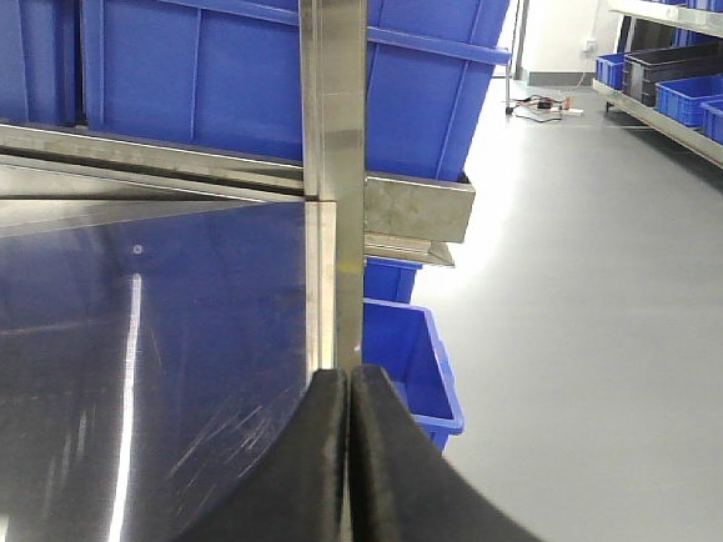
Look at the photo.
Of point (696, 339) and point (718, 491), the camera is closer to point (718, 491).
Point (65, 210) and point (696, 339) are 1.78 meters apart.
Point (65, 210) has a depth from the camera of 0.61 meters.
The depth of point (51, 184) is 0.64 meters.
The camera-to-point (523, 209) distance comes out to 2.72 meters.
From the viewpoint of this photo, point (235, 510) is 0.07 meters away.
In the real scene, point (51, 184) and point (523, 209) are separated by 2.33 meters, point to point.
